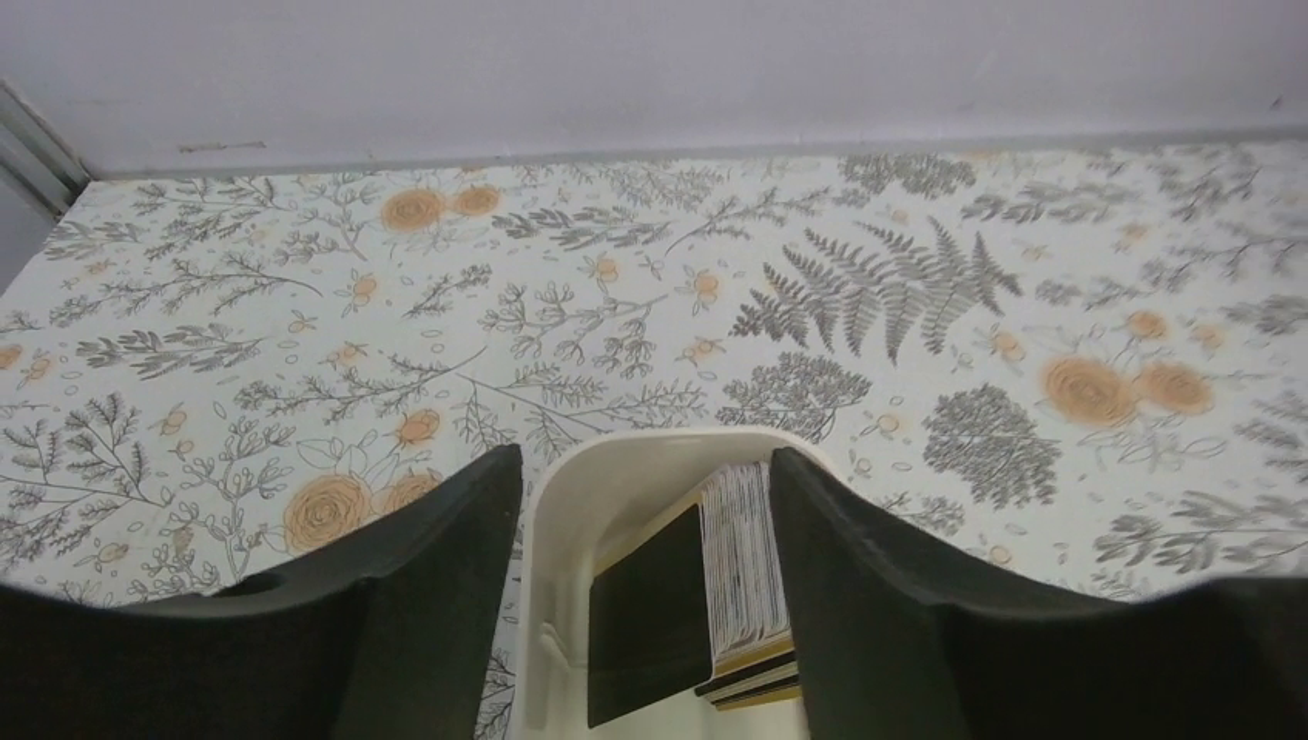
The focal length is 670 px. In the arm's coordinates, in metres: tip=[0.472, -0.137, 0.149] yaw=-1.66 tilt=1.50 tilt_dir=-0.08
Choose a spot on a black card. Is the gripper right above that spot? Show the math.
Black card: at (647, 617)
Where the gripper would land: (660, 581)
Offset right in the picture: about -0.004 m
Offset up in the picture: about -0.008 m
Picture right, in the arm's axes = (cos(yaw), sin(yaw)) = (cos(-1.66), sin(-1.66)) = (-0.089, -0.996)
Picture up, in the arm's axes = (-sin(yaw), cos(yaw)) = (0.996, -0.089)
Move = offset right * picture right + offset up * picture up = -0.004 * (-0.089, -0.996) + (-0.008) * (0.996, -0.089) = (-0.008, 0.005) m
Target = tip + move = (0.472, -0.137) + (-0.008, 0.005) = (0.464, -0.132) m
Distance to move = sqrt((-0.008)^2 + 0.005^2) = 0.009 m
Lined up (within 0.02 m)? 0.009 < 0.02, so yes
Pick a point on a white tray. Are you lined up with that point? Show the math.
White tray: at (574, 511)
Where the gripper would land: (660, 581)
Offset right in the picture: about -0.032 m
Offset up in the picture: about 0.030 m
Picture right, in the arm's axes = (cos(yaw), sin(yaw)) = (cos(-1.66), sin(-1.66)) = (-0.089, -0.996)
Picture up, in the arm's axes = (-sin(yaw), cos(yaw)) = (0.996, -0.089)
Move = offset right * picture right + offset up * picture up = -0.032 * (-0.089, -0.996) + 0.030 * (0.996, -0.089) = (0.033, 0.029) m
Target = tip + move = (0.472, -0.137) + (0.033, 0.029) = (0.505, -0.108) m
Distance to move = sqrt(0.033^2 + 0.029^2) = 0.044 m
Lined up (within 0.02 m)? 0.044 >= 0.02, so no
